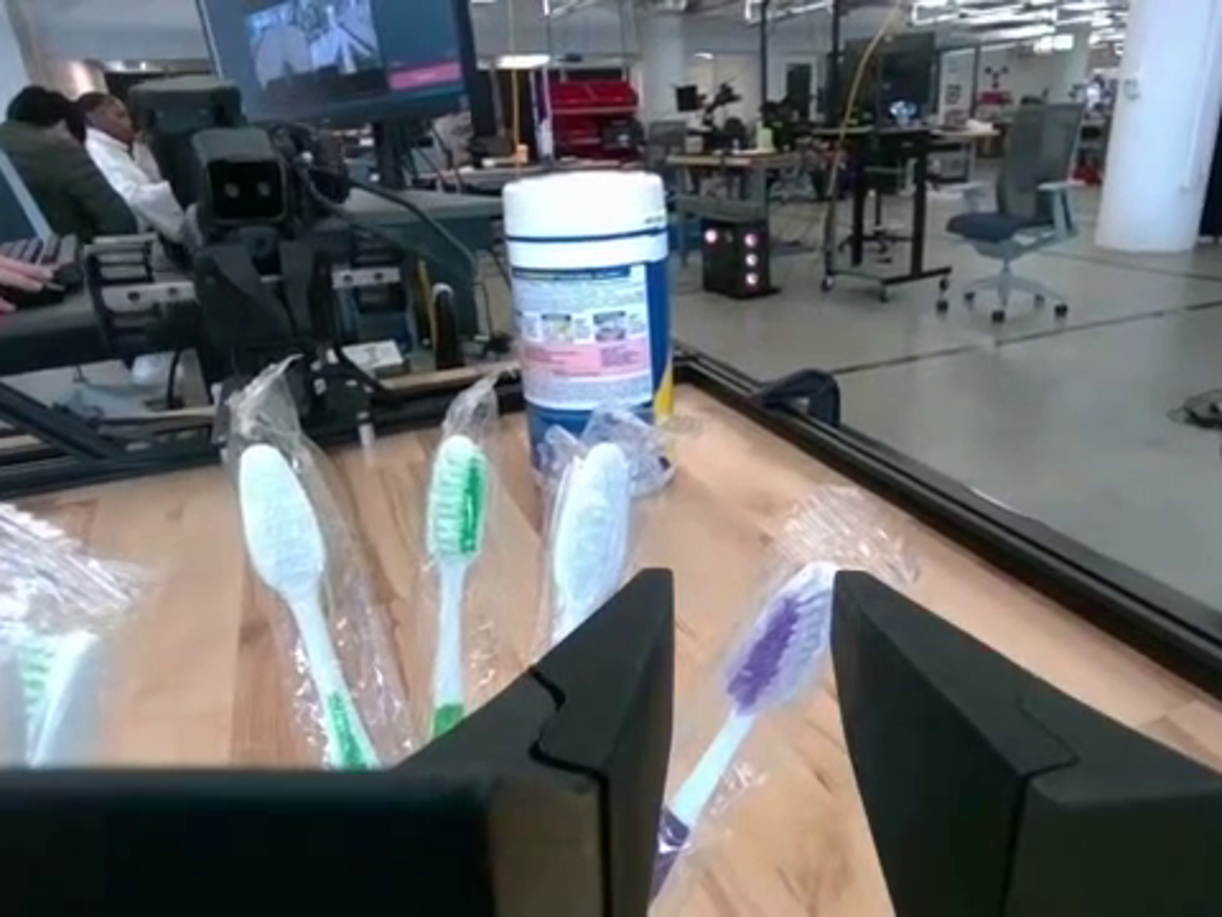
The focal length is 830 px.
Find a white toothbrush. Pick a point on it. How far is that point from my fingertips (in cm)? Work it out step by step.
Where the fingertips would meet: pixel (754, 603), depth ~ 10.9 cm
White toothbrush: pixel (591, 495), depth ~ 16.0 cm
Forward = object depth - fingertip depth = 16.0 - 10.9 = 5.1 cm
Right of the fingertips ~ -2.6 cm
Down from the fingertips ~ -1.2 cm
Total distance = sqrt(forward**2 + right**2 + down**2) = sqrt(5.1**2 + (-2.6)**2 + (-1.2)**2) = 5.8 cm
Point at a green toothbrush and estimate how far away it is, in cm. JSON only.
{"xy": [456, 500], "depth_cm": 19.5}
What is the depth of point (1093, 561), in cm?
45.2
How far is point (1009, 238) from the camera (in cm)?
447.6
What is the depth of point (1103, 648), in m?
0.407
